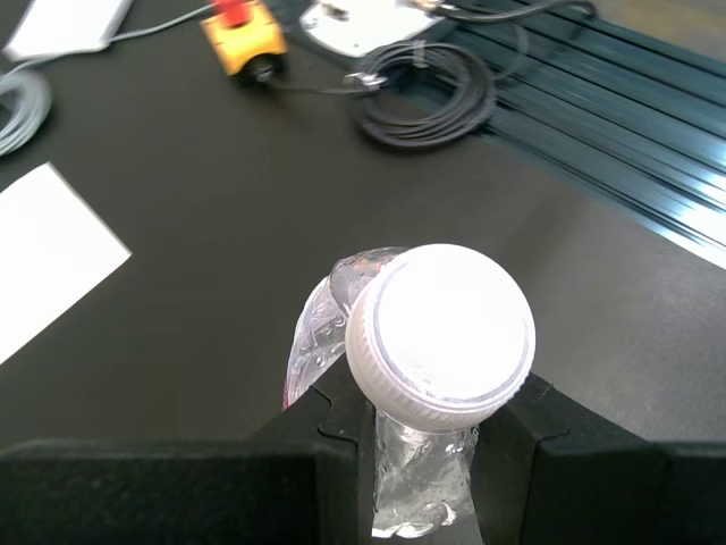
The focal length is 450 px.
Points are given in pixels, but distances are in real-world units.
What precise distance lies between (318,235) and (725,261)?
0.905ft

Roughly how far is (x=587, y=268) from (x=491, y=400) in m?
0.27

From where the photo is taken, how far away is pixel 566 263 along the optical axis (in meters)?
0.30

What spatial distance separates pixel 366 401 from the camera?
68mm

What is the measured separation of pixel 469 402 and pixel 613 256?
0.28 metres

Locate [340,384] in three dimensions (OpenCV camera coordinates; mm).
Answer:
(-4, 19, 74)

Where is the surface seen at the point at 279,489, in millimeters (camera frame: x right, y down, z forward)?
(-6, 17, 34)

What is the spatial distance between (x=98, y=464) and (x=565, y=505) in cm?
4.9

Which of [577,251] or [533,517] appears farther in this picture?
[577,251]

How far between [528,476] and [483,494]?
20 millimetres

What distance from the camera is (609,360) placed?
0.27 meters

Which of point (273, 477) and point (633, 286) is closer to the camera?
point (273, 477)

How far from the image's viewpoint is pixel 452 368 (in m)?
0.07

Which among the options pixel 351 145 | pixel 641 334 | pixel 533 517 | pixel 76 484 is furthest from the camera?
pixel 351 145

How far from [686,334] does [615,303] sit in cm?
4.3

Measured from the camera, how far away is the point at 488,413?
0.07m

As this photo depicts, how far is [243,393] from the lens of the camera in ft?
0.93

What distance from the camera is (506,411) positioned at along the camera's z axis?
67mm

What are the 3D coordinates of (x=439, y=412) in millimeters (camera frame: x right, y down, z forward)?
(11, 20, 63)

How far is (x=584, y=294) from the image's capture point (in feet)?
0.95

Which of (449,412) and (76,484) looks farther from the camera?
(449,412)

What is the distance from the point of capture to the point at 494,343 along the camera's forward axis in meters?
0.07

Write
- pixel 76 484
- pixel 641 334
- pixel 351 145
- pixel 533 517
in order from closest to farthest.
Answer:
pixel 76 484 → pixel 533 517 → pixel 641 334 → pixel 351 145
